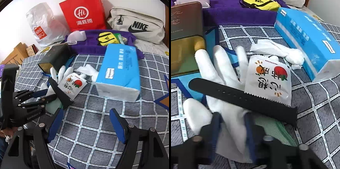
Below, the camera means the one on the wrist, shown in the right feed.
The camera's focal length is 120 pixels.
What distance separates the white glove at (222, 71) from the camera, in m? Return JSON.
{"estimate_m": 0.140}
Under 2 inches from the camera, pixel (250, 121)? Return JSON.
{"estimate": false}
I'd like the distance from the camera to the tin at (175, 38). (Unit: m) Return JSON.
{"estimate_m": 0.095}
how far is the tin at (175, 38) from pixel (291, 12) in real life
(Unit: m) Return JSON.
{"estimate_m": 0.210}
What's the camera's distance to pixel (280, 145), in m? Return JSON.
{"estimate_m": 0.072}
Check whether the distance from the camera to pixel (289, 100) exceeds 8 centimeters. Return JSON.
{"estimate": true}
